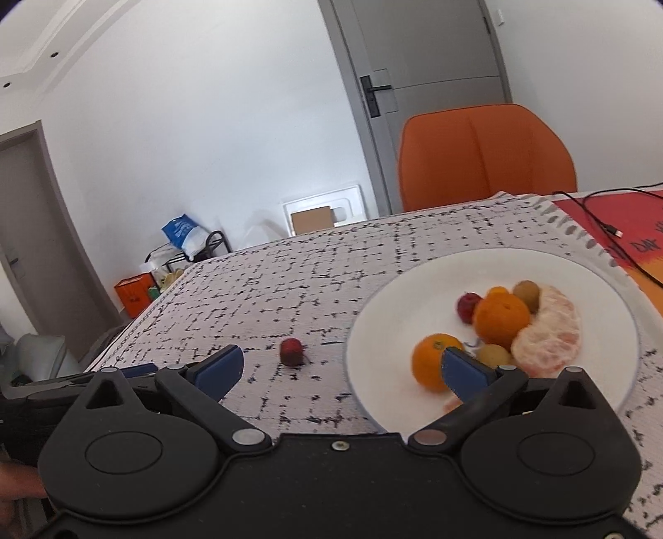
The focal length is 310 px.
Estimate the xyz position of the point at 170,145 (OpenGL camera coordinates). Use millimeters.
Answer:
(-1102, 832, -1669)

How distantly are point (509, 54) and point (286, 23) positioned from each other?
3.907 feet

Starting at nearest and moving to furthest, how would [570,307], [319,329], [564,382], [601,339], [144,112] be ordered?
1. [564,382]
2. [601,339]
3. [570,307]
4. [319,329]
5. [144,112]

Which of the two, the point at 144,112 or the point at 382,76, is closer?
the point at 382,76

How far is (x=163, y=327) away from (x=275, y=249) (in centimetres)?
23.0

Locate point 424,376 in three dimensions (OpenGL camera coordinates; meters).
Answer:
(0.054, -0.065, -0.185)

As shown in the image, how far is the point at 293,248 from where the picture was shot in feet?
1.66

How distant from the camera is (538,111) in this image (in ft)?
3.50

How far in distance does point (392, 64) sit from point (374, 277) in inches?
58.26

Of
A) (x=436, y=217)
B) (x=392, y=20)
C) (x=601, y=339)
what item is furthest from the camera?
(x=392, y=20)

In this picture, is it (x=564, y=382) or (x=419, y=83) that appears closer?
(x=564, y=382)

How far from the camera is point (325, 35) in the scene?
128.2 cm

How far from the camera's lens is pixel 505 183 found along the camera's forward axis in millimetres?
684

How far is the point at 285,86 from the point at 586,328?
5.688 feet

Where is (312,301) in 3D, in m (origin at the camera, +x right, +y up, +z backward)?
(-0.031, -0.030, -0.337)

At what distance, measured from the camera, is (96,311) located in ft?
6.84

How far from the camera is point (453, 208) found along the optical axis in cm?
47.4

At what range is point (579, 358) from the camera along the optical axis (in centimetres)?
15.8

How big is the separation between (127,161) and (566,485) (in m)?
2.46

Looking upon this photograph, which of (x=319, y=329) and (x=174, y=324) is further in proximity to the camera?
(x=174, y=324)

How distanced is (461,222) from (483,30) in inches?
60.79

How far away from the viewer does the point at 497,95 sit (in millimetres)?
1308

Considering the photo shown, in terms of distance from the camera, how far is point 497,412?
0.07m
